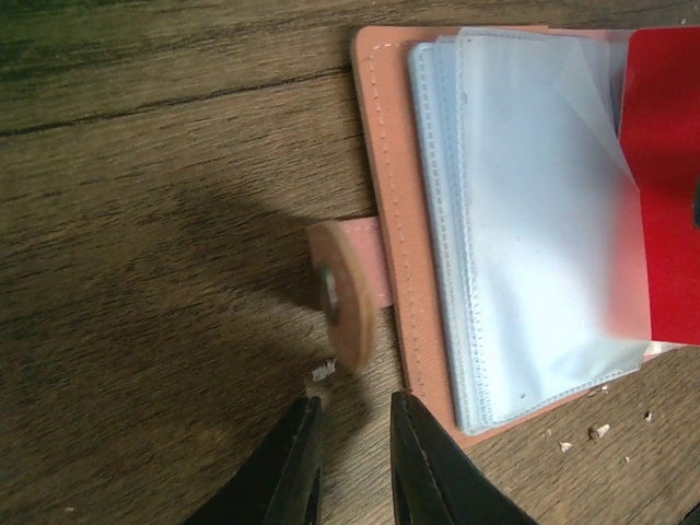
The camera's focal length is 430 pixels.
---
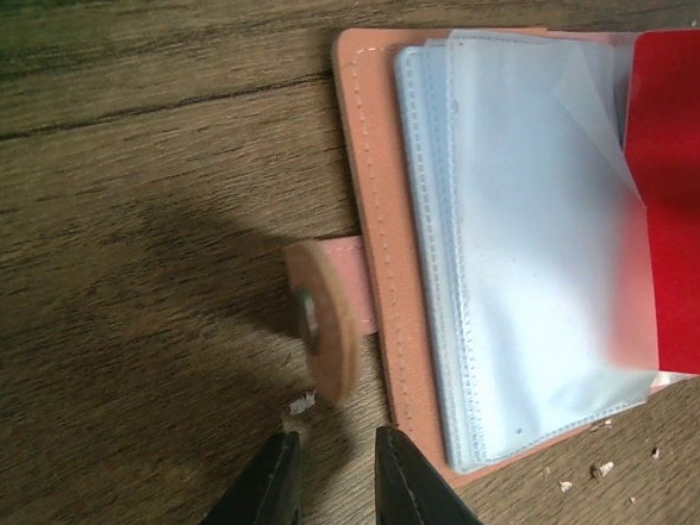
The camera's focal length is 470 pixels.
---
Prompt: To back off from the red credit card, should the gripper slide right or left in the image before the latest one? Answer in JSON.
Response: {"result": "left"}

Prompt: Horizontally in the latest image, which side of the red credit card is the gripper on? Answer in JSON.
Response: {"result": "left"}

